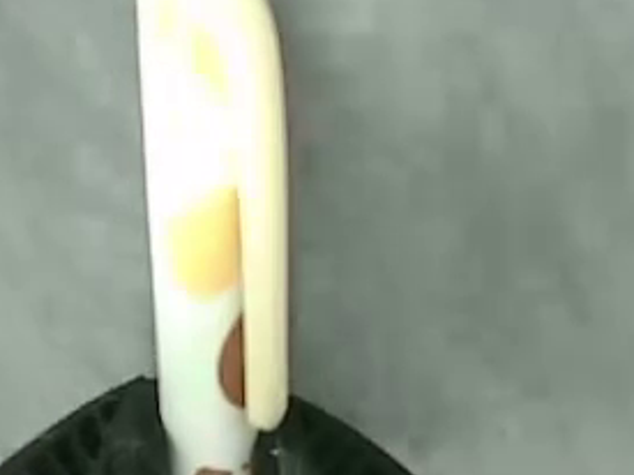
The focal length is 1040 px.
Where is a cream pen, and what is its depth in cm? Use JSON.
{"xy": [201, 164], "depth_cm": 10.1}
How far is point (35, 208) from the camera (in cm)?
11.3
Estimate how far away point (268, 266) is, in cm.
10.5
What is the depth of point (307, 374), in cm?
12.2
